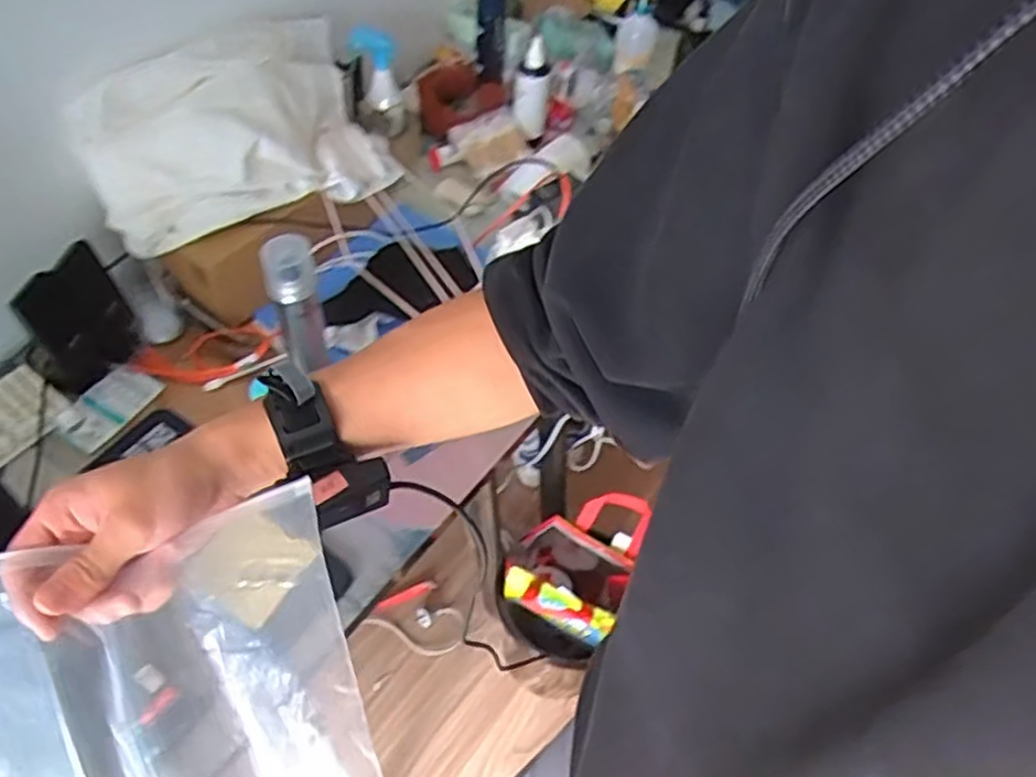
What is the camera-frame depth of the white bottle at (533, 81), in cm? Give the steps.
Edge pixels: (538, 33), (529, 142)
True size parallel to the image plane ≈ 17.7 cm
Size in the image = √((538 - 529)² + (142 - 33)²) = 109 px
Focal length ≈ 770 px
Depth = focal length · true size / size in the image = 770 · 17.7 / 109 = 125.0 cm
